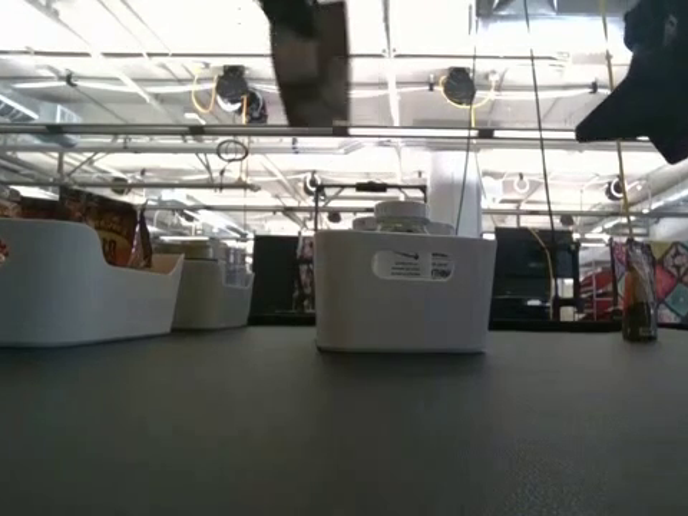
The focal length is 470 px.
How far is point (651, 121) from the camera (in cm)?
39.4
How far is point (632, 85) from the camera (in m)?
0.388
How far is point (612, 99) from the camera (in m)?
0.393
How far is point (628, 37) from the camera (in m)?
0.435
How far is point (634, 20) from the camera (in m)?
0.409
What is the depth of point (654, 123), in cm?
39.2
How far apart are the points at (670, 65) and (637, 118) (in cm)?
4.3
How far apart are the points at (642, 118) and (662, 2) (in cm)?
9.0
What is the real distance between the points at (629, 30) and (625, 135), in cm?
10.3
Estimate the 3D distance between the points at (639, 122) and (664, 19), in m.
0.087
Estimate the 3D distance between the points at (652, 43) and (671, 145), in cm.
10.1
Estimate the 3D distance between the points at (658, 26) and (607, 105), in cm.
7.8
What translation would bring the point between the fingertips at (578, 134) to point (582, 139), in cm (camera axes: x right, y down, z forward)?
0.3, 0.6, -0.2
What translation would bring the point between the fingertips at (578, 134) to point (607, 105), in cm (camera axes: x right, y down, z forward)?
1.8, -2.0, -1.6
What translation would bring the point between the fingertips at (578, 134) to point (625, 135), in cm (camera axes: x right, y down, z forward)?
3.8, 0.3, -0.7
